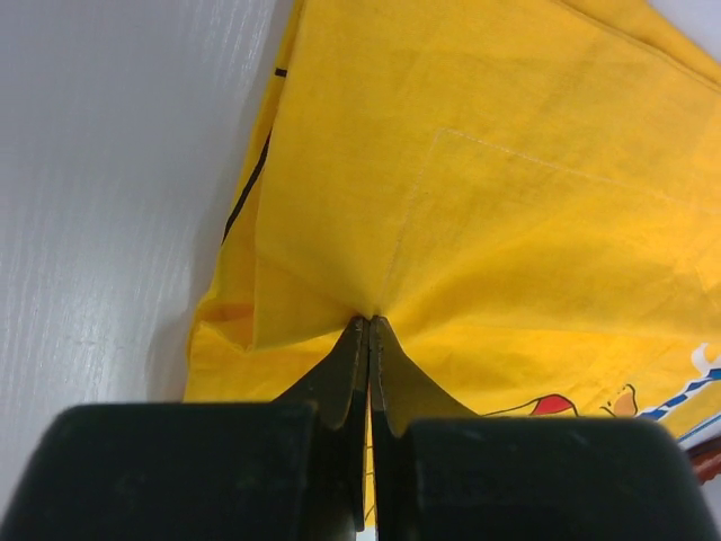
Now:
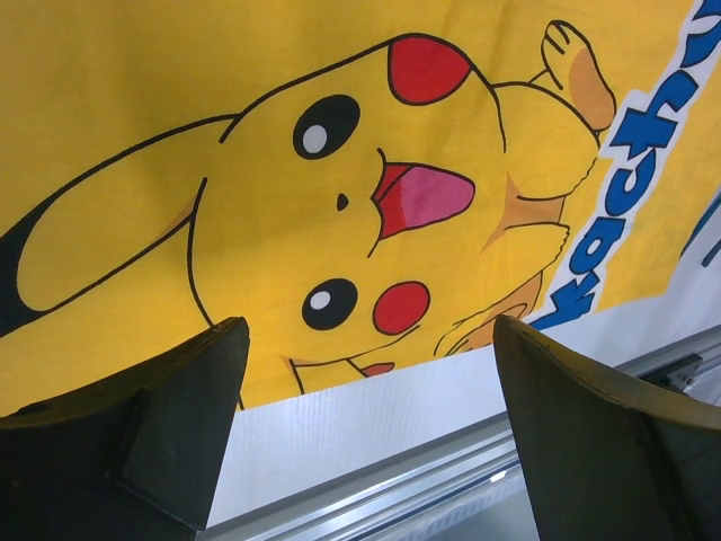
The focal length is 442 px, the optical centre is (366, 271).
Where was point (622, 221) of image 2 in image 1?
hidden
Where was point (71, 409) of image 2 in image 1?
on the gripper
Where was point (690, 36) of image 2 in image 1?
[691, 384]
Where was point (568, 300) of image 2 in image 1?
hidden
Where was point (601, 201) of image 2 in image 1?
hidden
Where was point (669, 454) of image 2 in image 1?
on the gripper
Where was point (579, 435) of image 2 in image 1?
on the gripper
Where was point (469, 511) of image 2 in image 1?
out of view
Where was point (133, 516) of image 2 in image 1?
on the gripper
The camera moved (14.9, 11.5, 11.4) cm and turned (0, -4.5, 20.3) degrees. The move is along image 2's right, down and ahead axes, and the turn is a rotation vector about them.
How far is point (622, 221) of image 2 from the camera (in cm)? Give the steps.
In image 1: hidden, so can't triangulate
Estimated depth ≈ 30.4 cm
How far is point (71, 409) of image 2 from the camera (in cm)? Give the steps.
In image 1: it moves with the camera, so can't triangulate
Estimated depth ≈ 7.3 cm
